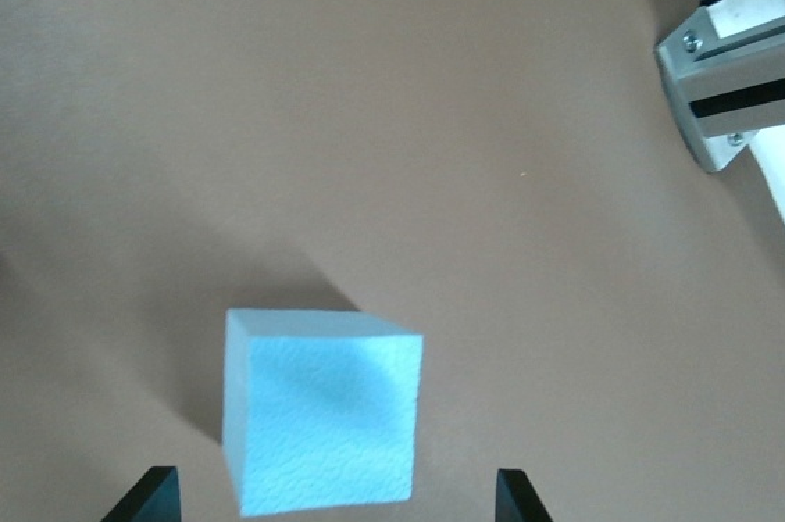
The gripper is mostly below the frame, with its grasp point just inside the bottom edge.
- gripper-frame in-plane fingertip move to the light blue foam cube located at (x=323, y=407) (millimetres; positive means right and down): [-5, -25]
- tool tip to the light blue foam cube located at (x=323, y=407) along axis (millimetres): 13
